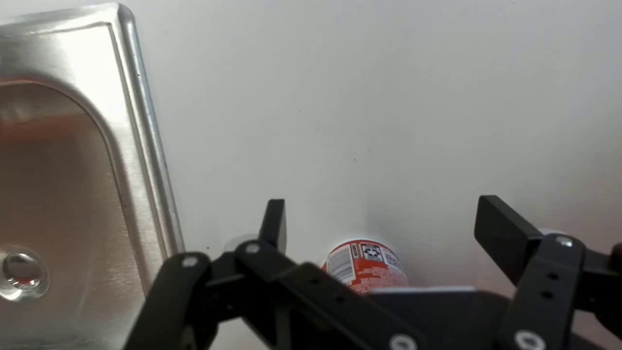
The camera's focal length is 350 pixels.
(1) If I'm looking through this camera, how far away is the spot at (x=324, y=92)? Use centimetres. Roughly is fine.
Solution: Roughly 21 centimetres.
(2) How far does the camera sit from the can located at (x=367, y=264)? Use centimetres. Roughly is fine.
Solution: Depth: 21 centimetres.
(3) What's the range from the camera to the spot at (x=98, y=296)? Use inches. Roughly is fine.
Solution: 10 inches, roughly.
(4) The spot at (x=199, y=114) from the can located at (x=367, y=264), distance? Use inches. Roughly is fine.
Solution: approx 5 inches
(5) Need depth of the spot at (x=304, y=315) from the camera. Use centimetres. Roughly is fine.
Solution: Approximately 9 centimetres.
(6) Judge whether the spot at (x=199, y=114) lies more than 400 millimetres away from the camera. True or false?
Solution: False
